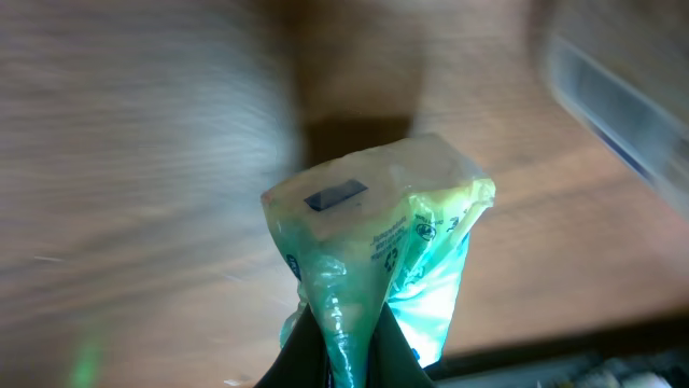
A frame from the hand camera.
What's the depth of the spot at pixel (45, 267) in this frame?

It's roughly 12.6 centimeters from the lens.

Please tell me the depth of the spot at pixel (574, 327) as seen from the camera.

I'd say 27.2 centimeters.

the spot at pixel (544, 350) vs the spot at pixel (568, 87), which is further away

The spot at pixel (544, 350).

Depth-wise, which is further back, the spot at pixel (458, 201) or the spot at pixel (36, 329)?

Farther: the spot at pixel (36, 329)

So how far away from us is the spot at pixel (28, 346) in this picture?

About 16.4 centimeters.

